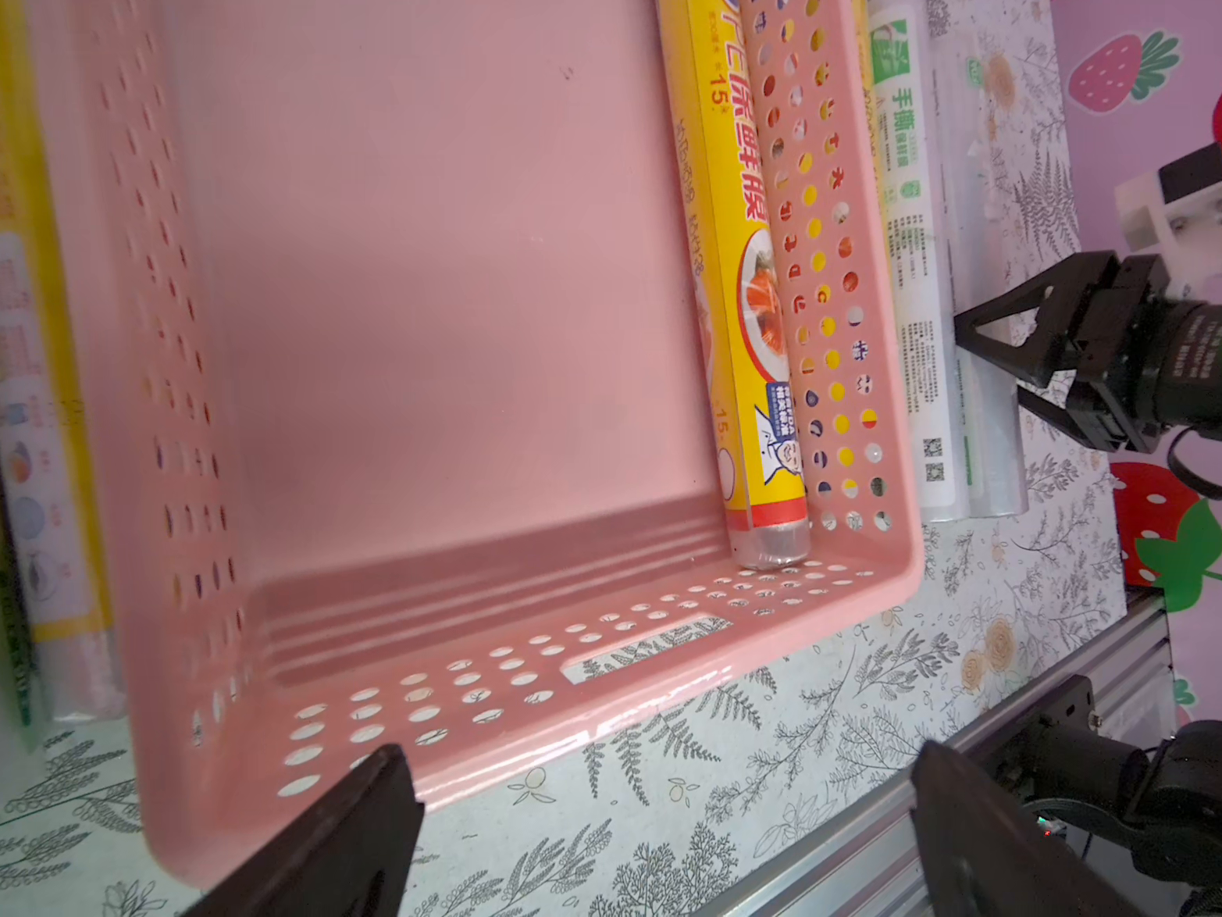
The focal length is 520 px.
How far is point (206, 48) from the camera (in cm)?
18.0
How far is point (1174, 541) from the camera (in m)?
0.534
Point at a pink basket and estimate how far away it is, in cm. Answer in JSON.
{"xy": [365, 183], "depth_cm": 20.2}
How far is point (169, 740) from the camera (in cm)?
10.8
